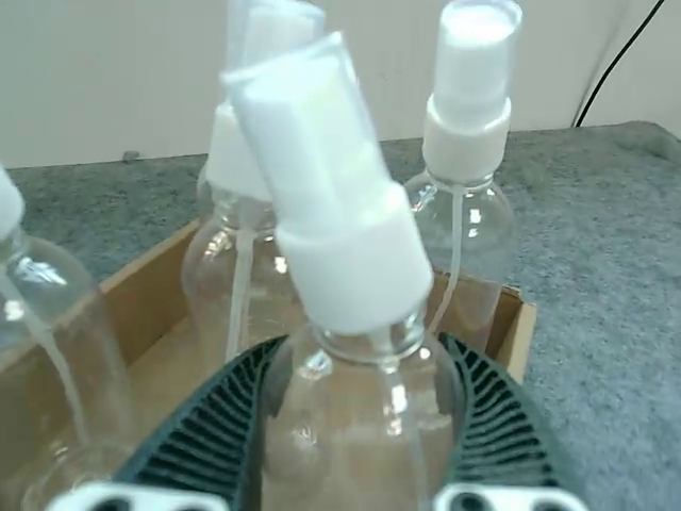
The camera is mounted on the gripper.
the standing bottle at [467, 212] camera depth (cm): 14
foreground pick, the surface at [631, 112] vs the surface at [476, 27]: surface at [476, 27]
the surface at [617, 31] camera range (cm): 40
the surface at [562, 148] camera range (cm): 41
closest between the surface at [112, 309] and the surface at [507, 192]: surface at [112, 309]
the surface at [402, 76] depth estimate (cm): 38
